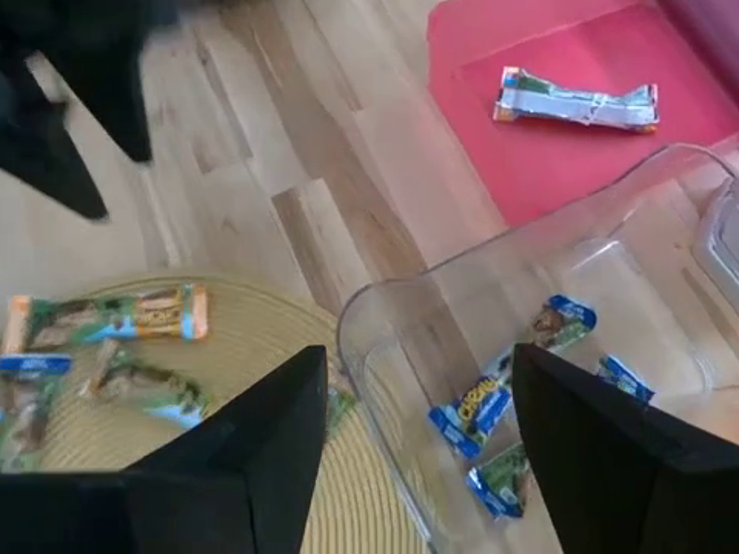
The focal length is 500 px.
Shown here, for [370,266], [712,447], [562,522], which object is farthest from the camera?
[370,266]

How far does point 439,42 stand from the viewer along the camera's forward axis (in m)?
0.398

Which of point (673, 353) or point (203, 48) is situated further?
point (203, 48)

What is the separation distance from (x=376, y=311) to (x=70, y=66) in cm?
24.1

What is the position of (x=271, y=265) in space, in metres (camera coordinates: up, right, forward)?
(0.009, -0.075, 0.383)

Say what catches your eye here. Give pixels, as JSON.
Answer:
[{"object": "clear bin", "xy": [611, 308]}]

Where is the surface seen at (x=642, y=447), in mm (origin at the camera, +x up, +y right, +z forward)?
(-21, 34, 62)

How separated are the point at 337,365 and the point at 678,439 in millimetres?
304

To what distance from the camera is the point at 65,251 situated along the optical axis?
388 mm

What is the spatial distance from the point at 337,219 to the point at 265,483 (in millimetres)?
340

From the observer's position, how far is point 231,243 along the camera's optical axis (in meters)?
0.390

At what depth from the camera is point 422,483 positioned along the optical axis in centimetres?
33.0

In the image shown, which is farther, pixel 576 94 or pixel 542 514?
pixel 576 94

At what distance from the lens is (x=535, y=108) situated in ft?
1.331

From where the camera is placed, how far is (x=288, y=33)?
1.506ft

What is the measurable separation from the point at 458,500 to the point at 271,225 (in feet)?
0.789

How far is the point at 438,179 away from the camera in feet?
1.341

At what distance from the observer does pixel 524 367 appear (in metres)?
0.097
